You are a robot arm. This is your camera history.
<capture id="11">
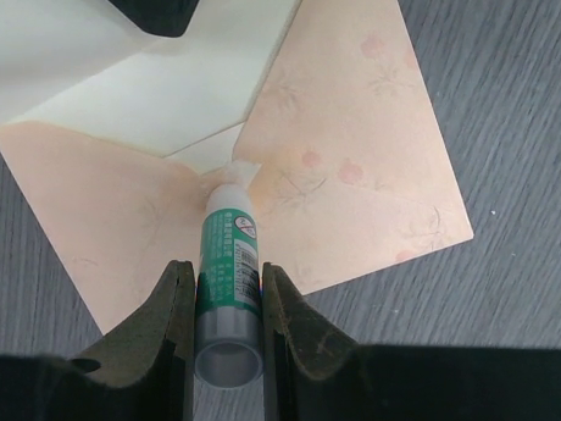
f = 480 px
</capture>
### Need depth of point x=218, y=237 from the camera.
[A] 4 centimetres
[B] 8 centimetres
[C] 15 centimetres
[C] 15 centimetres

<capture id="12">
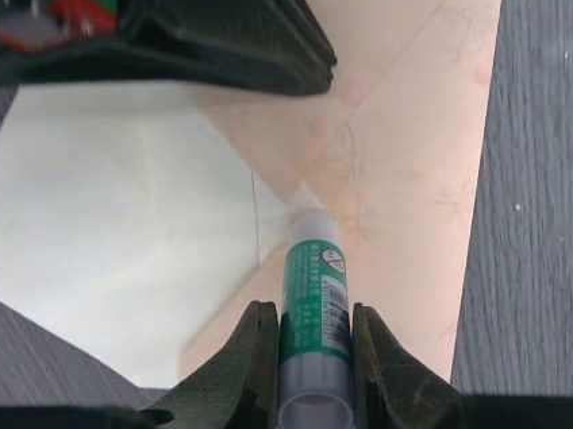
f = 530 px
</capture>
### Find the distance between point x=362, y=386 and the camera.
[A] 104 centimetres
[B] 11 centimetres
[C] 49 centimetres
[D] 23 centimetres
[B] 11 centimetres

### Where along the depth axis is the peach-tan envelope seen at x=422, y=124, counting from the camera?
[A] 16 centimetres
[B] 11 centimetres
[A] 16 centimetres

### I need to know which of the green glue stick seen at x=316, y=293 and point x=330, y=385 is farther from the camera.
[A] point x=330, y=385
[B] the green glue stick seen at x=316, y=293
[B] the green glue stick seen at x=316, y=293

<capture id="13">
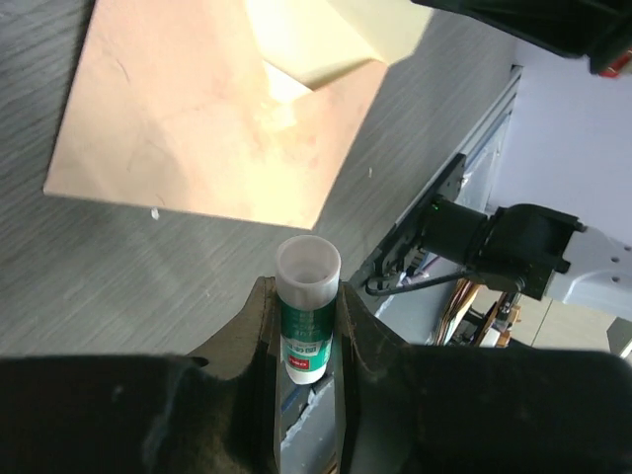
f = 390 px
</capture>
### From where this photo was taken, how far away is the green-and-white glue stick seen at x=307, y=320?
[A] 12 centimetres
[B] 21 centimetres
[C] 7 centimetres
[A] 12 centimetres

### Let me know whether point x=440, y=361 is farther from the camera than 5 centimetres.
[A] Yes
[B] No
[B] No

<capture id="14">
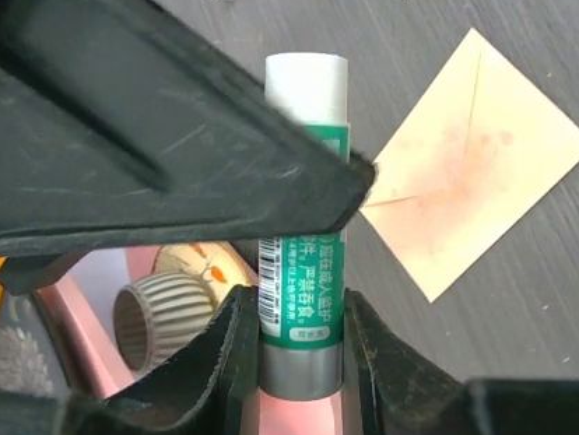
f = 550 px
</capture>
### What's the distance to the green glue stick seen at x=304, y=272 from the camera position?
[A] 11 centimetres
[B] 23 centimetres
[A] 11 centimetres

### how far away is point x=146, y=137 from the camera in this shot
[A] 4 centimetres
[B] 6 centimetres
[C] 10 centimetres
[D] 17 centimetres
[C] 10 centimetres

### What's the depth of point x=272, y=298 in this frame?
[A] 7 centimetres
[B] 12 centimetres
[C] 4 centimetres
[B] 12 centimetres

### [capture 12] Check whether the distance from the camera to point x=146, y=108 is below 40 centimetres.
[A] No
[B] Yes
[B] Yes

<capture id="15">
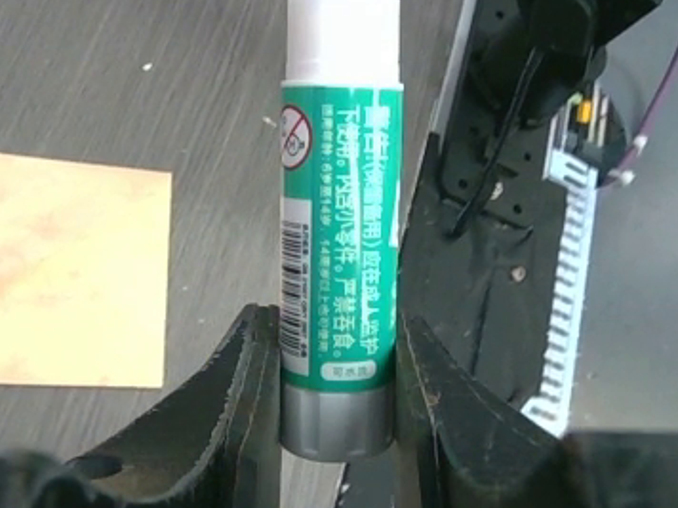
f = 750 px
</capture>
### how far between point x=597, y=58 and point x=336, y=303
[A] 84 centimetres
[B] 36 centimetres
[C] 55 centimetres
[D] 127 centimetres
[B] 36 centimetres

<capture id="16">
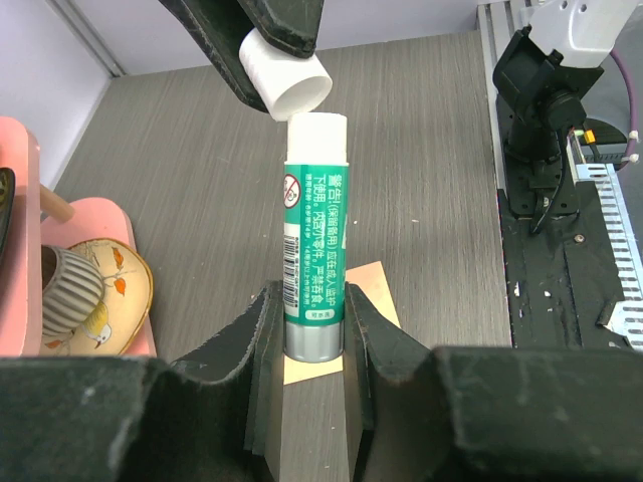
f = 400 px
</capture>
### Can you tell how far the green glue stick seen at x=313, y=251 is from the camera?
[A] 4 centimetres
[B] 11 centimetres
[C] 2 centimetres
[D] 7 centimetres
[B] 11 centimetres

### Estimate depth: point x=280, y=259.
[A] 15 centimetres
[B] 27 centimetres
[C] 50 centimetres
[C] 50 centimetres

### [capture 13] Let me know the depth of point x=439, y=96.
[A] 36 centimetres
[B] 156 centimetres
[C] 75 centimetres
[A] 36 centimetres

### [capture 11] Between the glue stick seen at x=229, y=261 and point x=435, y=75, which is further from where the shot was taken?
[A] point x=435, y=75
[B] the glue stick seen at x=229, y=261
[A] point x=435, y=75

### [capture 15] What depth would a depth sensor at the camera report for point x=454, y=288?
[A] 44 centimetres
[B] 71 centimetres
[A] 44 centimetres

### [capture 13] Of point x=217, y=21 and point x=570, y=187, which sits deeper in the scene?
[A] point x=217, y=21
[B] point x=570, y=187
[B] point x=570, y=187

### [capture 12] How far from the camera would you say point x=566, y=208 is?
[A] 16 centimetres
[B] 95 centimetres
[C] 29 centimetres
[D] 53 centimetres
[A] 16 centimetres

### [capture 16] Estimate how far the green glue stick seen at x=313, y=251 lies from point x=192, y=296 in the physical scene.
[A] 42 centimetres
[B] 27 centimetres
[A] 42 centimetres

